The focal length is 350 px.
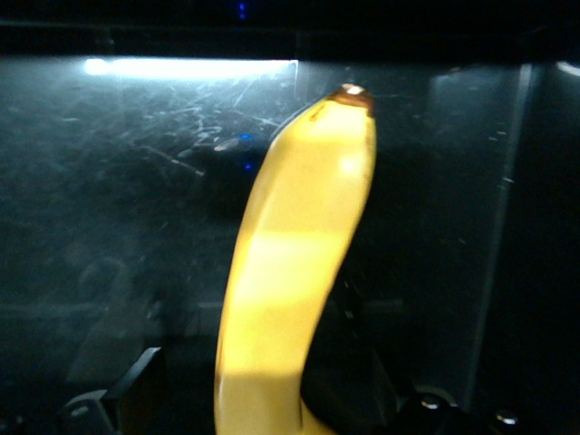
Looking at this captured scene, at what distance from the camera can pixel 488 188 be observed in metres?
0.150

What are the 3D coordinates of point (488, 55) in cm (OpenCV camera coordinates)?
(7.5, -6.3, 13.3)

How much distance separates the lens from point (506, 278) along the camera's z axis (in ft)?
0.506

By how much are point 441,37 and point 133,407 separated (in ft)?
0.566

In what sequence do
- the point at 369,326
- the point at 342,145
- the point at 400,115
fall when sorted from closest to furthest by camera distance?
the point at 342,145 → the point at 400,115 → the point at 369,326

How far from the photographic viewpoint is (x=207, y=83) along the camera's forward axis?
12.8 cm

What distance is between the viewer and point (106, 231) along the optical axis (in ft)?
0.461

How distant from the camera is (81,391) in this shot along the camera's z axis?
16.1 centimetres

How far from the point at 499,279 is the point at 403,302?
0.044 m

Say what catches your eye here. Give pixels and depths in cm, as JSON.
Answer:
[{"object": "banana", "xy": [299, 271], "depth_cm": 11.4}]

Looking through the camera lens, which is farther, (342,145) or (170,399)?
(170,399)

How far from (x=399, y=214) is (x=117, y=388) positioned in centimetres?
12.4

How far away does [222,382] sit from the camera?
12.2cm

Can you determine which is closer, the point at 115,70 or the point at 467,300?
the point at 115,70

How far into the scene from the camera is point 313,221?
11.1 cm

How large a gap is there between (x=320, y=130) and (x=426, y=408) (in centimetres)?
8.8

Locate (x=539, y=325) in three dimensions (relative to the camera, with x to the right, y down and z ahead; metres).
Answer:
(0.101, 0.043, 0.142)

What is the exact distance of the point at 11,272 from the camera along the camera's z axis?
14.2 centimetres
